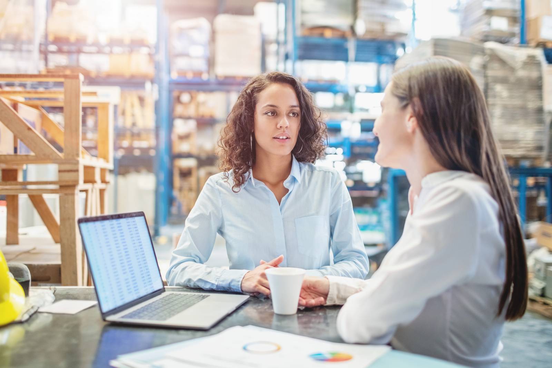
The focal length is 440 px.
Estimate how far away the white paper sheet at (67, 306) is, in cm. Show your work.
Endpoints: (38, 311), (97, 302)
Actual size ≈ 15.7 cm
Apparent size = √((97 - 38)² + (311 - 302)²) = 60 px
Depth = focal length · actual size / apparent size = 440 · 15.7 / 60 = 115.1 cm
